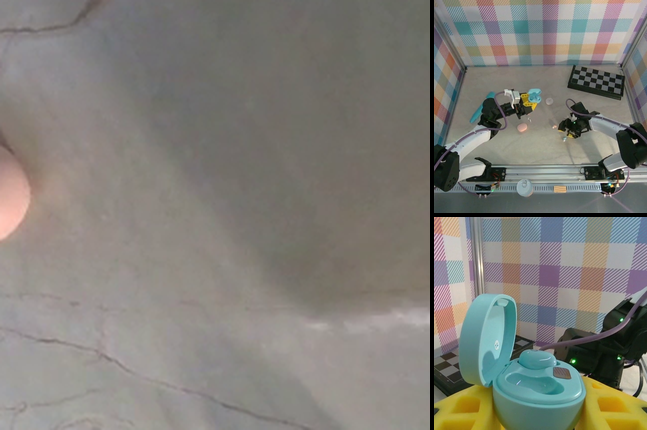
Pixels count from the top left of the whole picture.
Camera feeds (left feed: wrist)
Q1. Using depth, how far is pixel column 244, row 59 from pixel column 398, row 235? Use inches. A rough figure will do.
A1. Just about 1 inch.

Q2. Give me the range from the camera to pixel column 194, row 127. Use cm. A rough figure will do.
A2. It's 10 centimetres away.

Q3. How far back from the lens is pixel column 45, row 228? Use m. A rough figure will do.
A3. Somewhere near 0.12 metres.

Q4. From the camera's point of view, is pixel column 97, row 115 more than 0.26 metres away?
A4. No

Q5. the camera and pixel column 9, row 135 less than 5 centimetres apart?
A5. No

